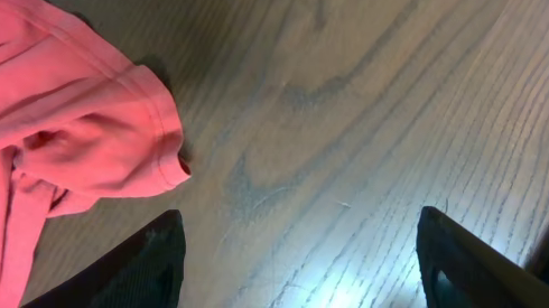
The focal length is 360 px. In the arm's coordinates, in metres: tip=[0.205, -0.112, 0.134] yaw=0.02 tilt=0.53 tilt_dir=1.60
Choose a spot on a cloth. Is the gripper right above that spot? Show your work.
Cloth: at (63, 128)
Spot straight below the gripper: (300, 179)
Gap right in the picture ≈ -0.148 m
Gap up in the picture ≈ 0.033 m
Picture right, in the arm's axes = (cos(yaw), sin(yaw)) = (cos(0.02), sin(0.02)) = (1.000, 0.020)
Picture up, in the arm's axes = (-sin(yaw), cos(yaw)) = (-0.020, 1.000)
Move = gap right · picture right + gap up · picture up = -0.148 · (1.000, 0.020) + 0.033 · (-0.020, 1.000) = (-0.149, 0.030) m
Target = tip + move = (0.205, -0.112) + (-0.149, 0.030) = (0.056, -0.082) m
Distance to move = √((-0.149)² + 0.030²) = 0.152 m
Lined up (within 0.02 m)? 0.152 ≥ 0.02, so no
